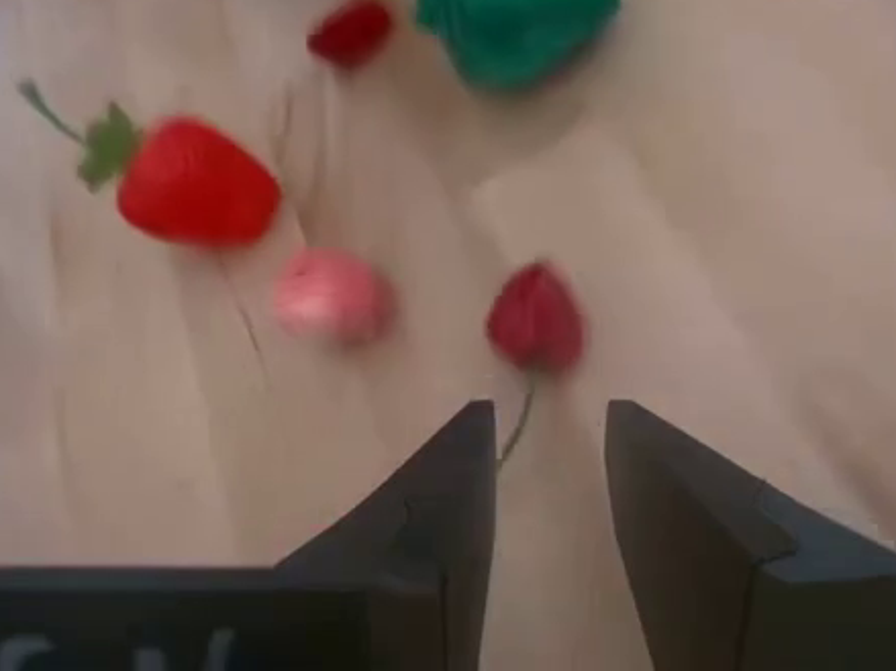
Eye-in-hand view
the strawberry @ x=196, y=192 side-to-side offset from the fingertips	9.6cm to the left
Up or down in image to aim the gripper at the strawberry @ x=196, y=192	up
forward gap from the jaw tips along the gripper's axis to the strawberry @ x=196, y=192	9.1cm
